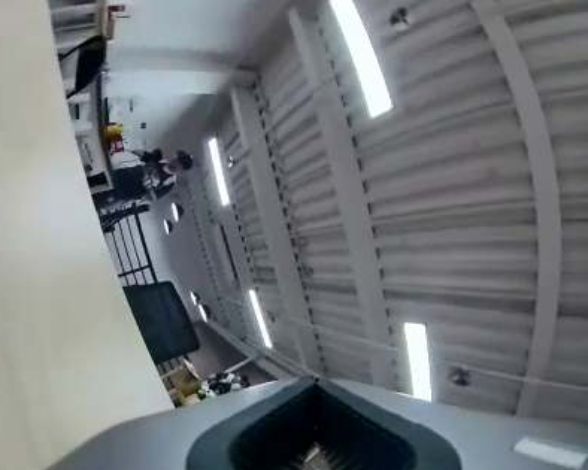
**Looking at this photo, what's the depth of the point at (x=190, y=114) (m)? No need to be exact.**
4.22 meters

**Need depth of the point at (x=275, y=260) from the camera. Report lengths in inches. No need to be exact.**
143 inches

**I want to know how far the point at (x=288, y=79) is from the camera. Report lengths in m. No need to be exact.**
3.01 meters

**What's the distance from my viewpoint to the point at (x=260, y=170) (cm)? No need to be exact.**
360 centimeters

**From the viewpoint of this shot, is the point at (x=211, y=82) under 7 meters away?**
yes

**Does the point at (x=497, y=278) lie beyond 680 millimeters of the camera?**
yes

